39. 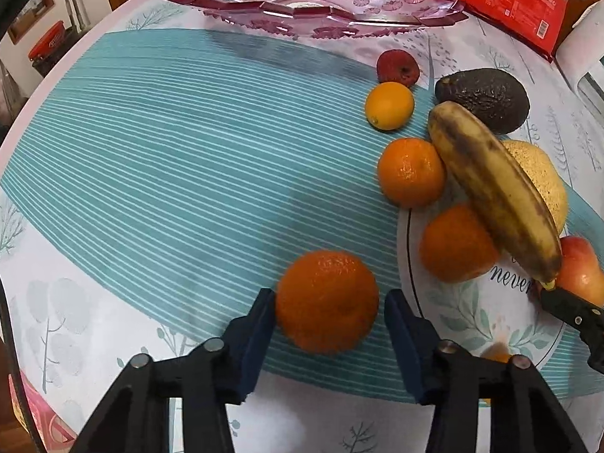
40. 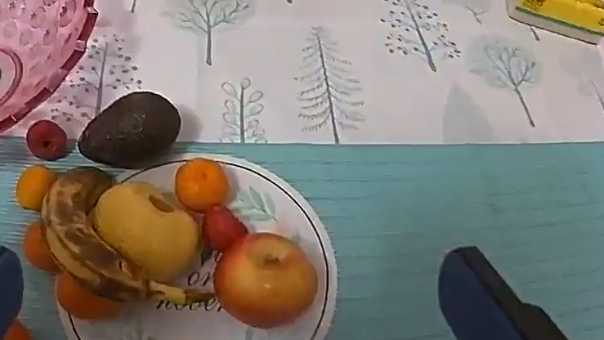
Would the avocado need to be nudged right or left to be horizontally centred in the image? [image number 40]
right

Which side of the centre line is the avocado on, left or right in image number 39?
right

